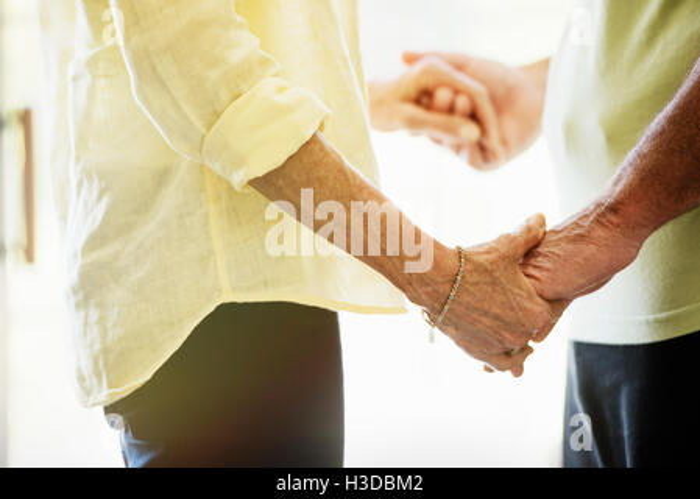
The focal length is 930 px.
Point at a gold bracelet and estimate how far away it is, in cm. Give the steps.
Location: (449, 298)
Edge pixels: (429, 339), (463, 250)
Apparent size = √((463 − 429)² + (339 − 250)²) = 95 px
Physical size ≈ 8.6 cm
Distance from the camera = focal length × physical size / apparent size = 930 × 8.6 / 95 = 84.2 cm
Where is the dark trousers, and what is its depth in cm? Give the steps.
Location: (242, 393)
Edge pixels: (123, 434), (339, 362)
Apparent size = √((339 − 123)² + (434 − 362)²) = 228 px
Physical size ≈ 21.0 cm
Distance from the camera = focal length × physical size / apparent size = 930 × 21.0 / 228 = 85.7 cm
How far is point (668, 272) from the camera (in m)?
0.874
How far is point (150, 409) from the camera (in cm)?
84.3
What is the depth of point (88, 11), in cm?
76.9
